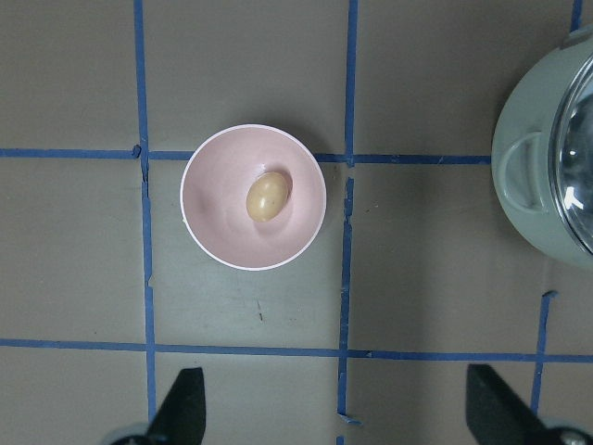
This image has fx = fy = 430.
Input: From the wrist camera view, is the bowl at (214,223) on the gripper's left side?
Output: yes
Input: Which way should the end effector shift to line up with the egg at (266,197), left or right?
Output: left
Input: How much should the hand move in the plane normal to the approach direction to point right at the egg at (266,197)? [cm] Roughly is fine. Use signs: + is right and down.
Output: [-5, -5]
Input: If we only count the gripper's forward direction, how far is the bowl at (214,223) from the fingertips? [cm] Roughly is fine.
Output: 32
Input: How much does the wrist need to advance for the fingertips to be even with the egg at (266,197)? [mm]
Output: 315
